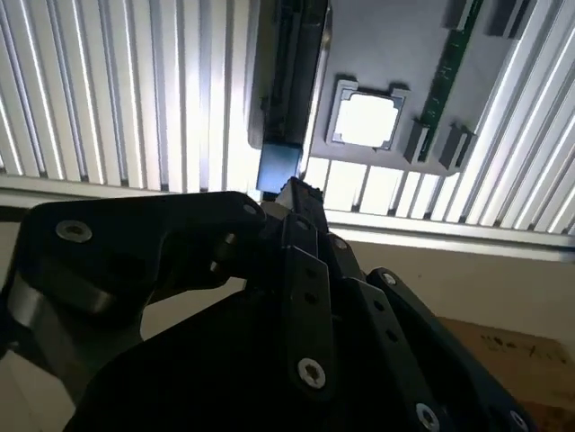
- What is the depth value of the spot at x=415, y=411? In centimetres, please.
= 6.5
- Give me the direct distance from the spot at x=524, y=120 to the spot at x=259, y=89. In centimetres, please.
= 24.3
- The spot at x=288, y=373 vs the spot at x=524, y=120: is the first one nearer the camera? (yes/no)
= yes
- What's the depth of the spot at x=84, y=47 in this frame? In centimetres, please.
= 29.6
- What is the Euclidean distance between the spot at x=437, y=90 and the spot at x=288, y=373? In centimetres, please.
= 28.9
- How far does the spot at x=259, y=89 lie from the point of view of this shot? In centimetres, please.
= 30.7
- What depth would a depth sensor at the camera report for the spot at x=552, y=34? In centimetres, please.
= 28.6
